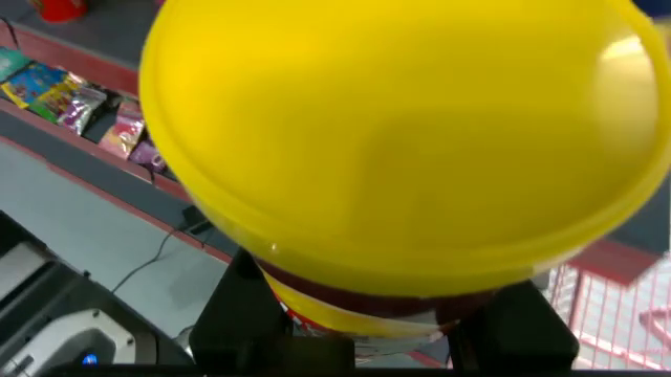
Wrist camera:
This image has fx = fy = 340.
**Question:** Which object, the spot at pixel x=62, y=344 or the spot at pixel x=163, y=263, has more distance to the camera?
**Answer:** the spot at pixel x=163, y=263

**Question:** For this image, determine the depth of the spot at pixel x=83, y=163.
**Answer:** 1.41 metres

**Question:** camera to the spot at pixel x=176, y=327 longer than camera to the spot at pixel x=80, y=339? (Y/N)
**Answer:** Y

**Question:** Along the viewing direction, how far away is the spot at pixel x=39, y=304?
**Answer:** 0.43 metres

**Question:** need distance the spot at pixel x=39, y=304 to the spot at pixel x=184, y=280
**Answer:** 0.89 metres

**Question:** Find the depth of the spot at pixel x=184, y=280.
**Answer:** 1.28 metres

